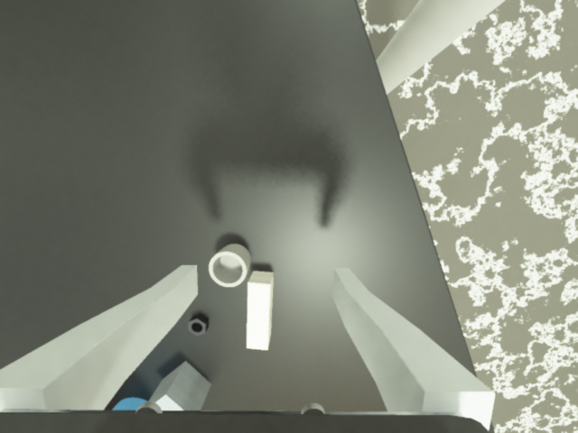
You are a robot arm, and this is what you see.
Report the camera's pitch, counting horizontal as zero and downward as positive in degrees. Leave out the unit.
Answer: 76
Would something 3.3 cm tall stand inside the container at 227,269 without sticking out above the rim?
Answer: No
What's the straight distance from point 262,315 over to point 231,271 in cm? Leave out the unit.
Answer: 4.5
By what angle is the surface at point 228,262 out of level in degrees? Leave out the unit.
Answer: 0
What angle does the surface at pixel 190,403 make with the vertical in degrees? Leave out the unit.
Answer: 0
